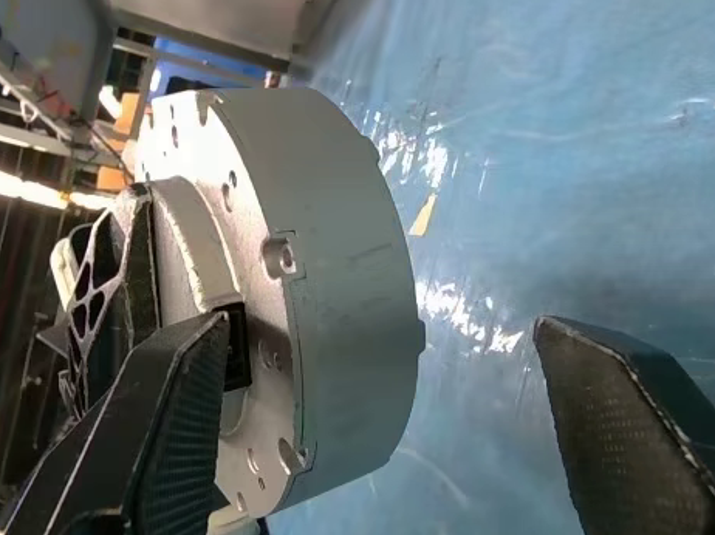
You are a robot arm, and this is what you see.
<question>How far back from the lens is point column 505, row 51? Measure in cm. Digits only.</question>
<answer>31.0</answer>
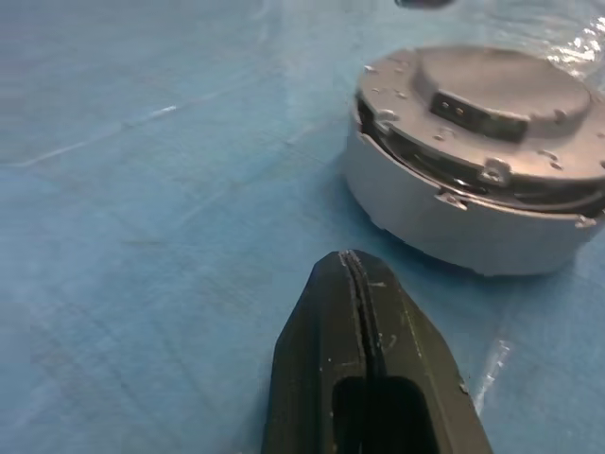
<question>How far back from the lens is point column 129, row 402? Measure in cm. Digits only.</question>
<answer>8.8</answer>
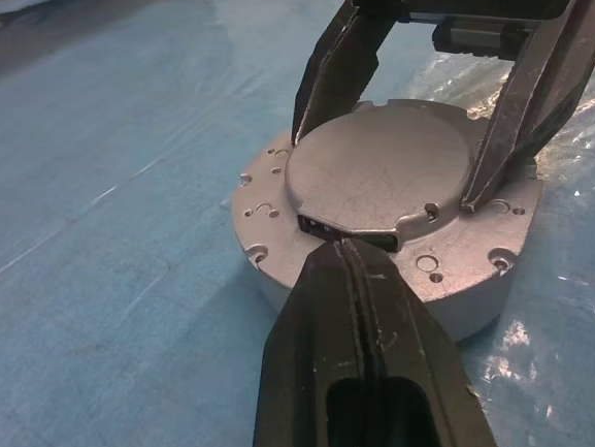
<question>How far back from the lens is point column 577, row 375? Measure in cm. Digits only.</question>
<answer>11.2</answer>
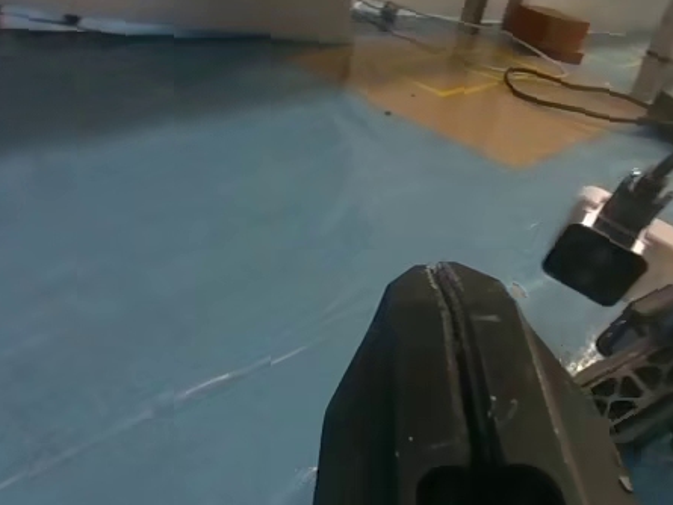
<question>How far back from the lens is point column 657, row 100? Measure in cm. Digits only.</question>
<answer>77.6</answer>
